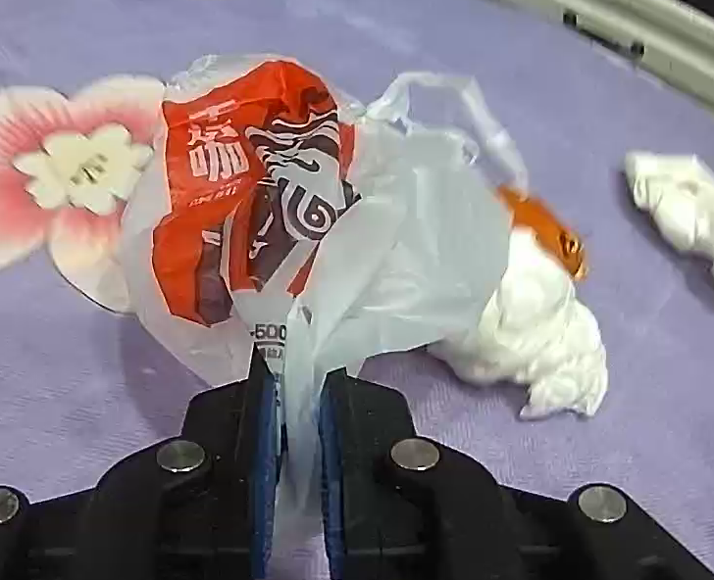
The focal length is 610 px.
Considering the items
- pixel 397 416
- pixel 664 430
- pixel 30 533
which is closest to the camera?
pixel 30 533

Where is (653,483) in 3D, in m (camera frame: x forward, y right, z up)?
(0.196, 0.109, -0.075)

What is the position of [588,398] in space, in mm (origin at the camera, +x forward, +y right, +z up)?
(210, 86, -42)

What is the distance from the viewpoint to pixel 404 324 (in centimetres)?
12.2

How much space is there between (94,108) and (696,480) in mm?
322

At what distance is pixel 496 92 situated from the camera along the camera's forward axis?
1.139 feet

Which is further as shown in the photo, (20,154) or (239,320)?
(20,154)

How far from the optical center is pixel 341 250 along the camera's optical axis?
11.8 cm

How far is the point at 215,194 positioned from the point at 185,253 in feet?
0.046

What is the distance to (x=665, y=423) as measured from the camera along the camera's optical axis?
21.3 centimetres

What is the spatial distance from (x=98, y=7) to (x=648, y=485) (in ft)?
1.350

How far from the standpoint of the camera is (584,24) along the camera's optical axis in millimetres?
659

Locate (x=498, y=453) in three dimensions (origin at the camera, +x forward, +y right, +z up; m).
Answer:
(0.196, 0.048, -0.056)

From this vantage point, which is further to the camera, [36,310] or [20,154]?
[20,154]

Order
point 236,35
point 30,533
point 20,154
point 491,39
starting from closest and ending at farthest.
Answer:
point 30,533 < point 20,154 < point 236,35 < point 491,39

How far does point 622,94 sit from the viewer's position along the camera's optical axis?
383 mm

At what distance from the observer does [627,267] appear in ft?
0.876

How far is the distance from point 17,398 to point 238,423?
0.414ft

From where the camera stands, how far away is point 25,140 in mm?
251

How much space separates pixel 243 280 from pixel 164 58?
253mm

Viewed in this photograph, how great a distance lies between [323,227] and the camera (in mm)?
120

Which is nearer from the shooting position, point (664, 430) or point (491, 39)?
point (664, 430)

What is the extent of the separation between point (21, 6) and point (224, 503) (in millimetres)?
399
